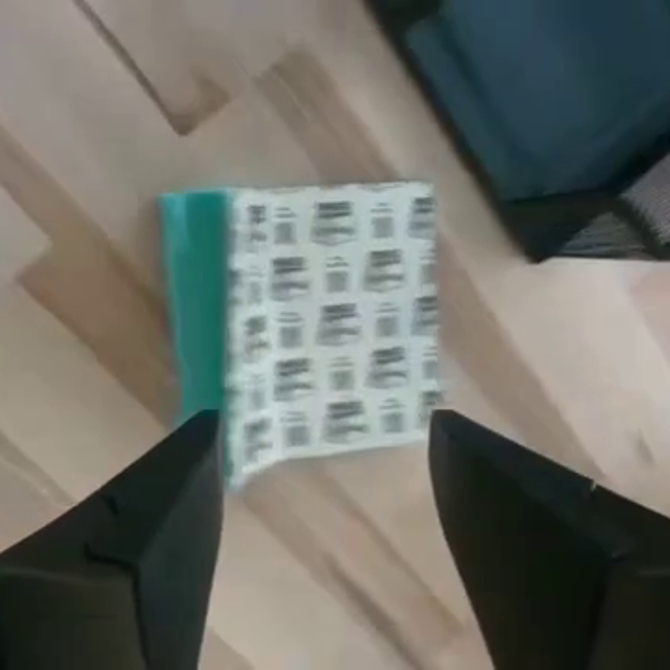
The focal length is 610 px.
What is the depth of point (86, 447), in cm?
17.4
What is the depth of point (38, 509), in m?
0.173
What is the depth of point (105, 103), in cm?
16.0
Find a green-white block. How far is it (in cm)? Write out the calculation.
Position in the image: (315, 308)
Edge pixels: (297, 186), (311, 456)
Apparent size = √((311 − 297)² + (456 − 186)²) = 270 px
Real size ≈ 8.1 cm
Depth = focal length × real size / apparent size = 610 × 8.1 / 270 = 18.3 cm
